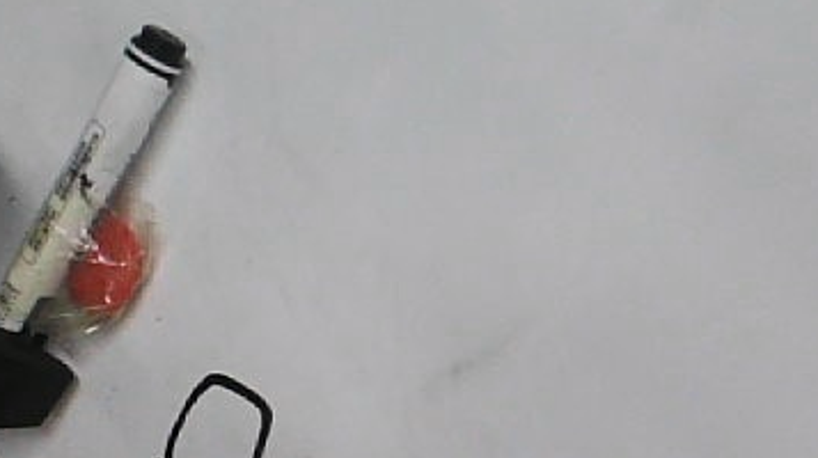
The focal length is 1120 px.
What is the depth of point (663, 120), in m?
0.224
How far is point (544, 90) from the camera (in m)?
0.240
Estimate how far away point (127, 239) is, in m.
0.310
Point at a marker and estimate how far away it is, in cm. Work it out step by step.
Location: (138, 92)
Opposite edges: (9, 330), (167, 33)
Size in pixels = √((167 − 9)² + (330 − 33)²) = 336 px
True size ≈ 9.5 cm
Distance = focal length × true size / size in pixels = 1120 × 9.5 / 336 = 31.7 cm
